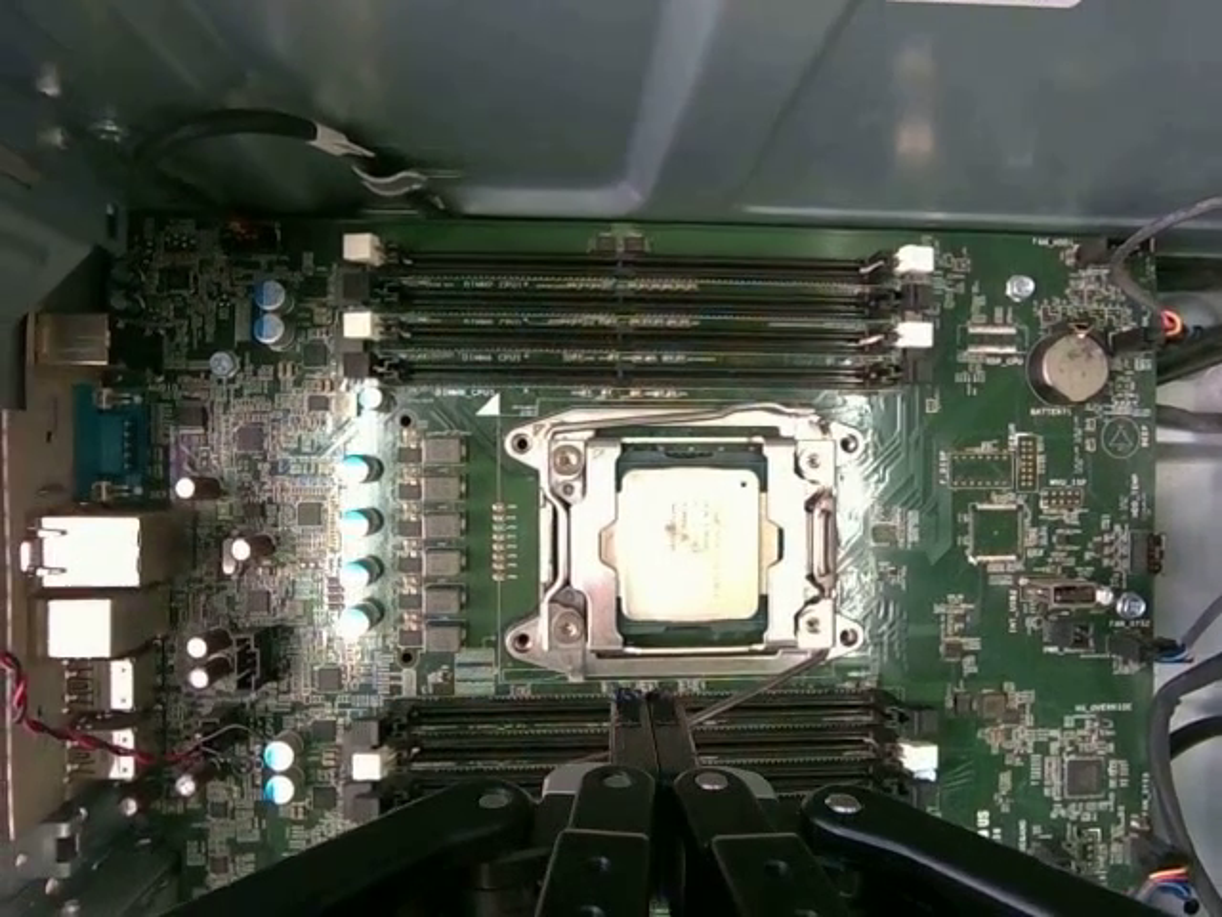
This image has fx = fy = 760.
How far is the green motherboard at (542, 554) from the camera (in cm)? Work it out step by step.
Physical size ~ 28.0 cm
Edge pixels: (195, 554), (1158, 554)
Size in pixels = 1158 - 195 = 963 px
Distance = focal length * physical size / size in pixels = 760 * 28.0 / 963 = 22.1 cm
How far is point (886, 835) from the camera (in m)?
0.102
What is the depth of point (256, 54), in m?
0.140
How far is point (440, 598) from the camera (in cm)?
20.8
